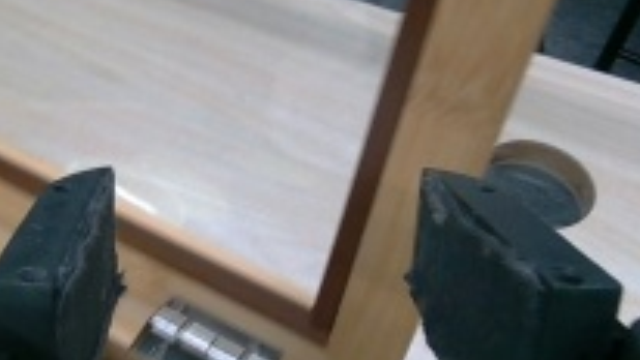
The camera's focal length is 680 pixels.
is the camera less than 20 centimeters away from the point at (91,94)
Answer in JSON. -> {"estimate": false}
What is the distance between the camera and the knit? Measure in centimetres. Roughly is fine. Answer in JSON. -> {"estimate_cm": null}
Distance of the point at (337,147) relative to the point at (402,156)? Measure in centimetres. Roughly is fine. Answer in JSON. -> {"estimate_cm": 19}
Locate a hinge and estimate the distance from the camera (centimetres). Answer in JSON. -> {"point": [209, 346], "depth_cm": 18}
